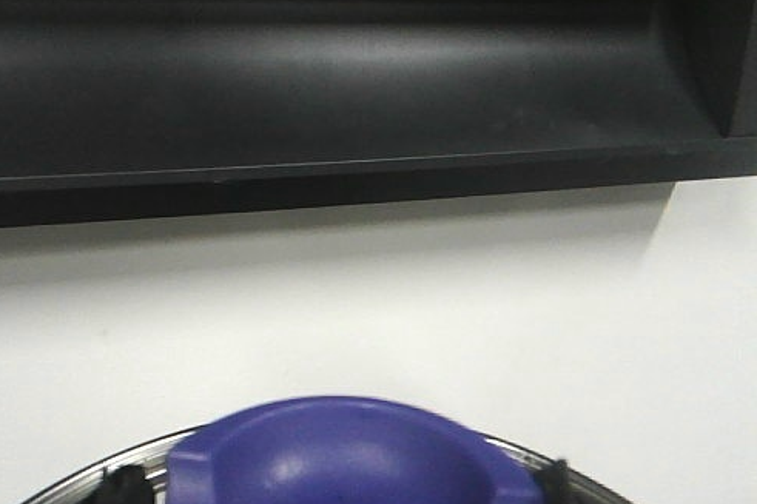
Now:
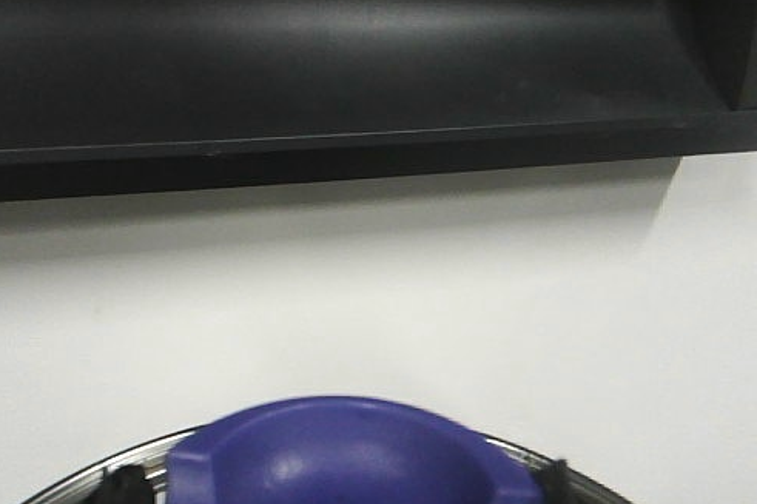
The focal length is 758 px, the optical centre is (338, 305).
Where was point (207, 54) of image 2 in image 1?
[212, 84]
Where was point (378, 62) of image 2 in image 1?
[378, 91]
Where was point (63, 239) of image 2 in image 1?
[70, 263]
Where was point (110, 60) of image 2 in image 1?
[118, 90]
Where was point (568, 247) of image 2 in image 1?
[565, 269]
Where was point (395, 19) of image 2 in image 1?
[395, 49]
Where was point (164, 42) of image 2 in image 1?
[170, 72]
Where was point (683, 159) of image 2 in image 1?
[677, 184]
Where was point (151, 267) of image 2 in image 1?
[156, 290]
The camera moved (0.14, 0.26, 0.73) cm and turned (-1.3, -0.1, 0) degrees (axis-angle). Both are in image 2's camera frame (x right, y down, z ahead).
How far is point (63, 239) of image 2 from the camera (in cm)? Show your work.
Same point in image 1: (70, 263)
Lens distortion: small
With the camera's turn undone = (70, 263) rotated by (1.3, 0.1, 0) degrees = (71, 246)
Parallax in x = 71 - 63 = 8 px, too small to triangulate
Depth by eye ≈ 39.4 cm
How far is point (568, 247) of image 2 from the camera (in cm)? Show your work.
Same point in image 1: (565, 269)
Lens distortion: small
With the camera's turn undone = (565, 269) rotated by (1.3, 0.1, 0) degrees = (567, 252)
Parallax in y = 252 - 247 = 5 px, too small to triangulate
Depth by eye ≈ 48.6 cm
